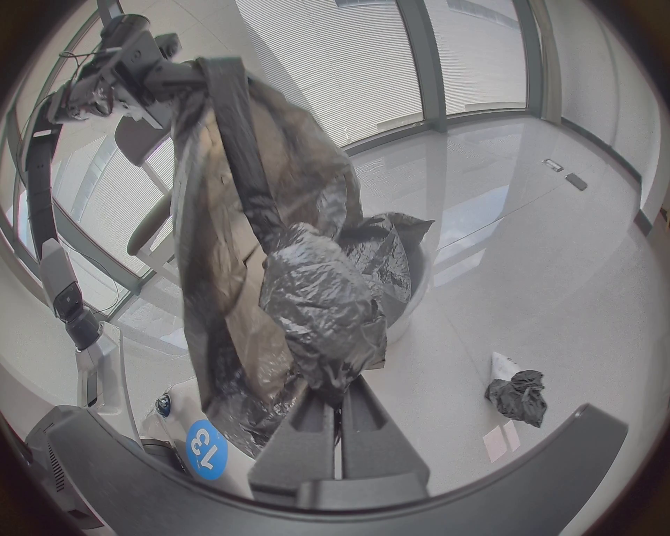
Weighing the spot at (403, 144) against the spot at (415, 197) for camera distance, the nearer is the spot at (415, 197).
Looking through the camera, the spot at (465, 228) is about 50.8 cm away.
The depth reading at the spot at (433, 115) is 88.4 cm.
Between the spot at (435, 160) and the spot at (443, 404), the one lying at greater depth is the spot at (435, 160).
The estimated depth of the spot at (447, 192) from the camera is 62.0 cm.
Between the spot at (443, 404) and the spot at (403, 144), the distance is 127.5 cm.
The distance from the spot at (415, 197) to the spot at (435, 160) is 34.1 cm.
